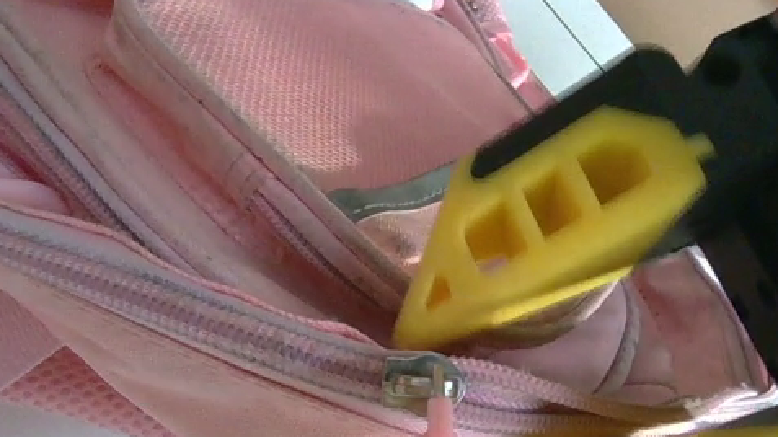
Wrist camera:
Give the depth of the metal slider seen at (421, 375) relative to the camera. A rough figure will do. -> 10cm
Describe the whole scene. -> A pink bag with mesh panels and several zips fills most of the view. A yellow gripper finger with cut-out holes, on a black mount, reaches in from the right, close to a metal zip slider with a pink pull. Pale surfaces and a tan area show at the top right.
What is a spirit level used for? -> It is used to check whether a surface is level or upright.
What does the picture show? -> A yellow and black gripper is held over a pink zipped bag, near a metal zip slider.
